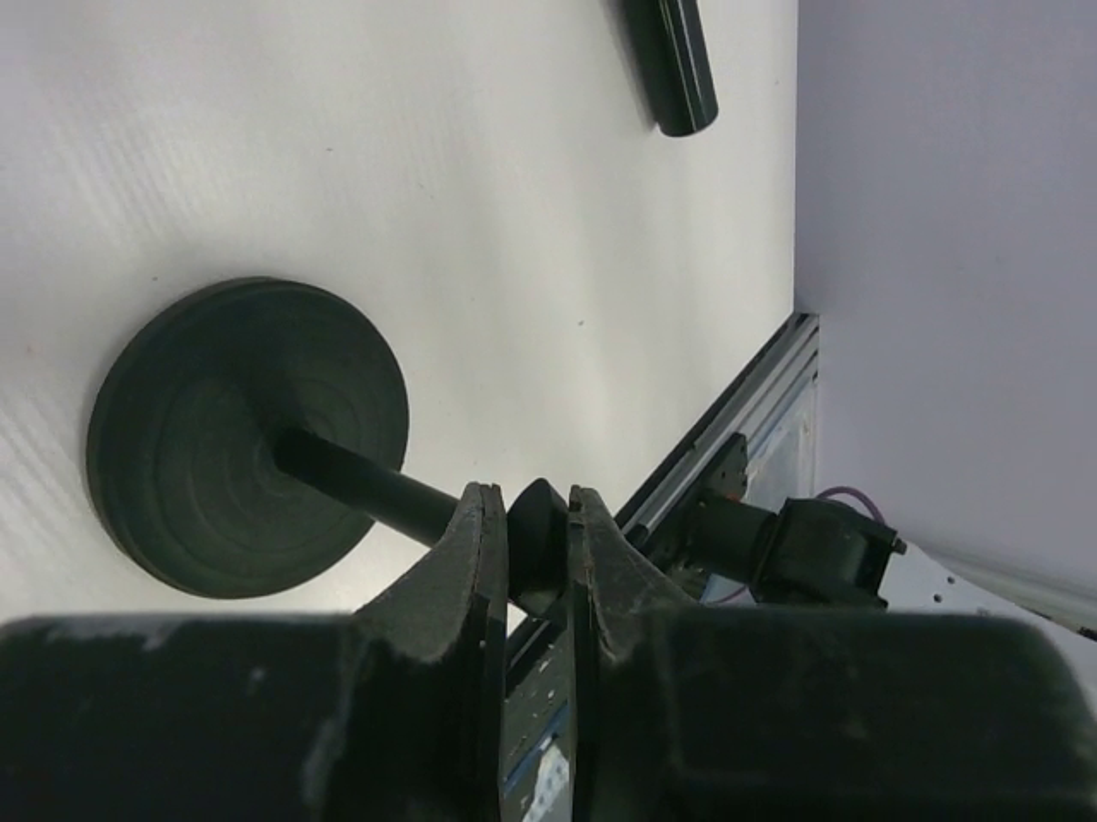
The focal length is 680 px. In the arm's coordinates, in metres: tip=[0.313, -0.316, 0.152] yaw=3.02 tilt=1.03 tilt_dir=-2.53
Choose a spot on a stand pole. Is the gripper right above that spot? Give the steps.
Stand pole: pixel (369, 488)
Going straight down, the gripper lands at: (249, 408)
Offset right in the picture: about 0.006 m
Offset up in the picture: about -0.016 m
Picture right, in the arm's axes = (cos(yaw), sin(yaw)) = (cos(3.02), sin(3.02)) = (-0.993, 0.121)
Picture up, in the arm's axes = (-sin(yaw), cos(yaw)) = (-0.121, -0.993)
Move = offset right * picture right + offset up * picture up = 0.006 * (-0.993, 0.121) + (-0.016) * (-0.121, -0.993) = (-0.004, 0.017) m
New position = tip + move = (0.313, -0.316) + (-0.004, 0.017) = (0.309, -0.299) m
Length of the move = sqrt((-0.004)^2 + 0.017^2) = 0.017 m
Lined up (within 0.02 m)? 0.017 < 0.02, so yes
